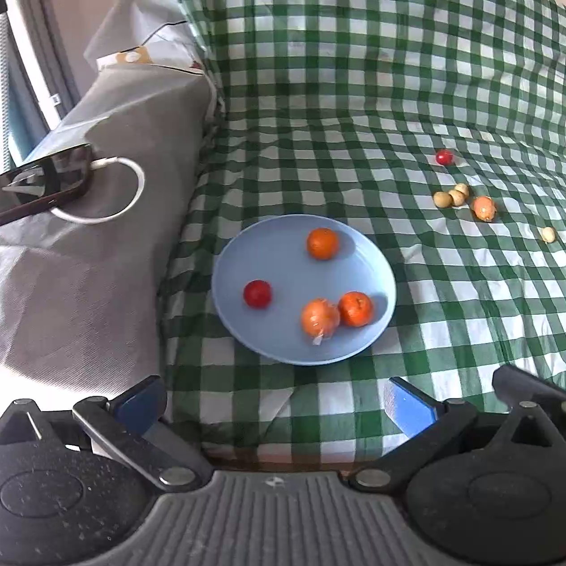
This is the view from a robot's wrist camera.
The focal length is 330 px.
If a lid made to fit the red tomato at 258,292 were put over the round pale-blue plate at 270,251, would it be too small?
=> yes
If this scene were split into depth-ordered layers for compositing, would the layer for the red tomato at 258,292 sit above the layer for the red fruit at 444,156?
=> yes
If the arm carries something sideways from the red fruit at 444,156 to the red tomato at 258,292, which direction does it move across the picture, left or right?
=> left
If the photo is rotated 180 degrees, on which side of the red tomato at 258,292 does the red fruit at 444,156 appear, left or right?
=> left
